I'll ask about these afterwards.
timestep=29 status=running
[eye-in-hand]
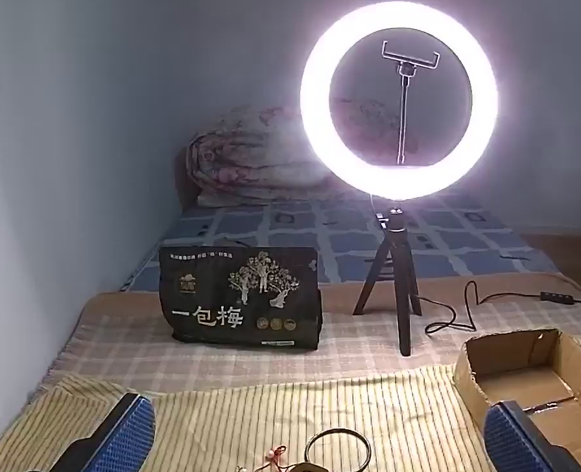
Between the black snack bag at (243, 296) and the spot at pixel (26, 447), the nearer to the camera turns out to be the spot at pixel (26, 447).
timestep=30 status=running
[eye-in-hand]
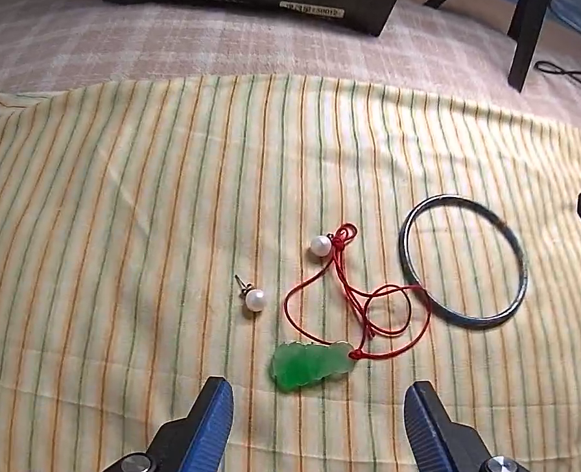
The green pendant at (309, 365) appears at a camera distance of 0.142 meters.
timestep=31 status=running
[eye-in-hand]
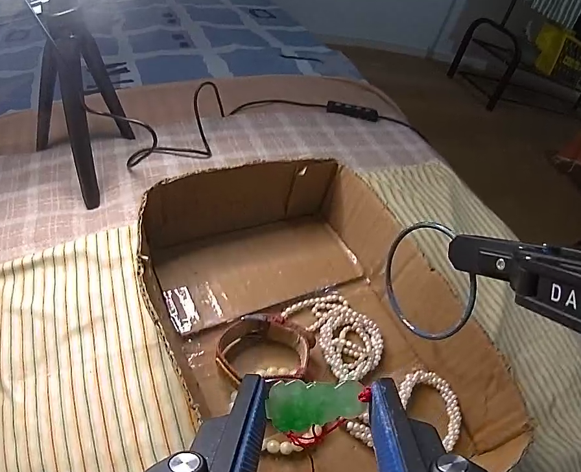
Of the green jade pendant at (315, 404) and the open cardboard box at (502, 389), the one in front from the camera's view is the green jade pendant.
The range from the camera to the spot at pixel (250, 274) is 0.299 meters.
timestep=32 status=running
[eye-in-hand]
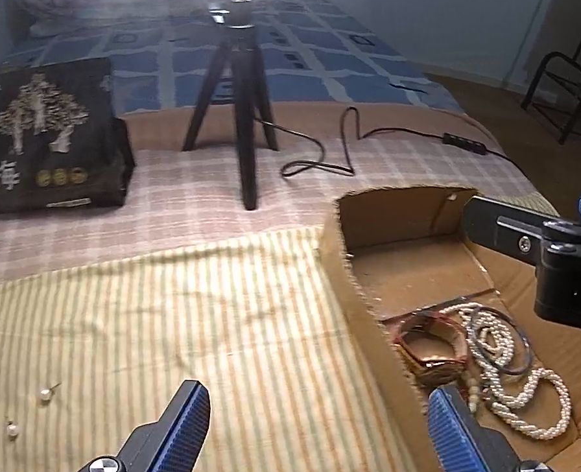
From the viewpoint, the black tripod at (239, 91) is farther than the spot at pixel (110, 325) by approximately 0.078 meters.
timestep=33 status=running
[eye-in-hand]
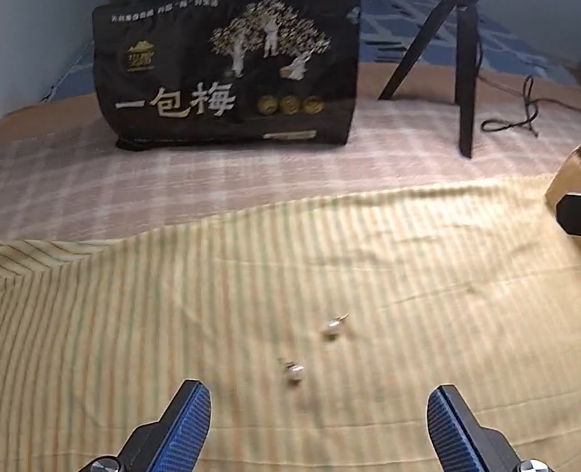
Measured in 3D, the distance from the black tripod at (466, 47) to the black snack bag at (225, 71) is 0.231 meters.
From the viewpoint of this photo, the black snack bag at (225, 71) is 0.326 meters away.
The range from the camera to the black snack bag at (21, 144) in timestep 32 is 0.312 meters.
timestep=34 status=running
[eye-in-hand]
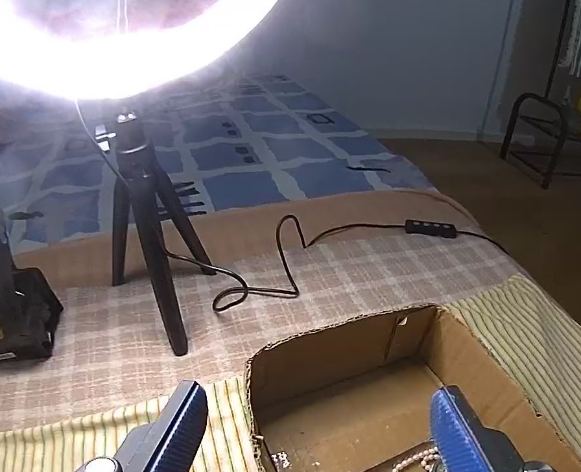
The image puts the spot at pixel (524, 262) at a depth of 1.082 meters.
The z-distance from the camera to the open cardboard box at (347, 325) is 0.279 meters.
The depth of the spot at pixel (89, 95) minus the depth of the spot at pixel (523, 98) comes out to -1.332 meters.
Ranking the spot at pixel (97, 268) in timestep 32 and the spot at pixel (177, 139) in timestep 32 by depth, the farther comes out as the spot at pixel (177, 139) in timestep 32.
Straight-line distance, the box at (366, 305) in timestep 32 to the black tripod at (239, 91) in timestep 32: 0.233 meters.
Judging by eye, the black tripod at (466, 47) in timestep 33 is 0.339 meters from the camera.
